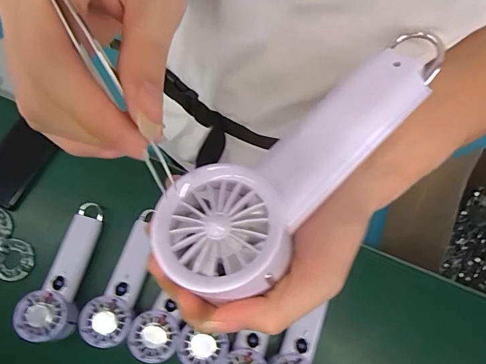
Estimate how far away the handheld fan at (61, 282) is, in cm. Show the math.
Endpoints: (102, 210), (20, 338)
Real size: about 21.5 cm
Size in the image = sqrt((102 - 20)^2 + (338 - 210)^2) = 152 px
Focal length: about 390 px
Distance = focal length * real size / size in the image = 390 * 21.5 / 152 = 55.2 cm
